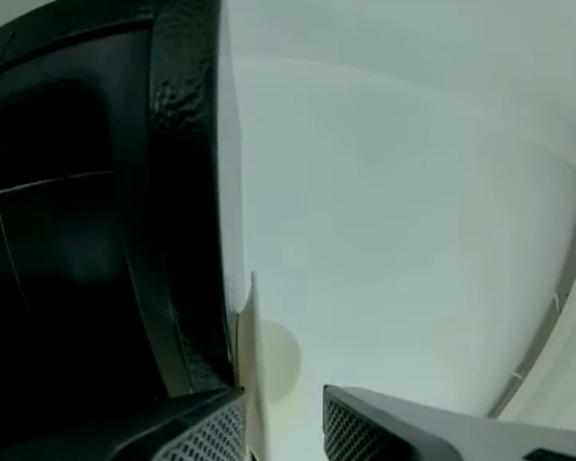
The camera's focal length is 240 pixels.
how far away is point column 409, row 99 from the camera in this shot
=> 56.9 cm
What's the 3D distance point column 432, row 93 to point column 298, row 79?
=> 37.5 cm
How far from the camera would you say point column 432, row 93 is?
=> 57.2 cm
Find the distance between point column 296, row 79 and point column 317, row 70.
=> 5.5 cm
